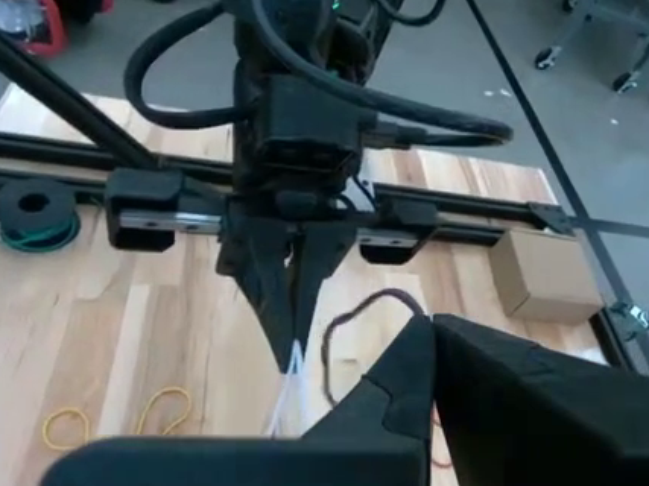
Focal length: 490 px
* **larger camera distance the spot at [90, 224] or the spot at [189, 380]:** spot at [90, 224]
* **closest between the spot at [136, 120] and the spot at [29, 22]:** spot at [136, 120]
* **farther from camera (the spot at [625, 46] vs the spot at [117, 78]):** spot at [625, 46]
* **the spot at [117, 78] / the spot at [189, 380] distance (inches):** 67.9
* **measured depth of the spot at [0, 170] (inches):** 21.4
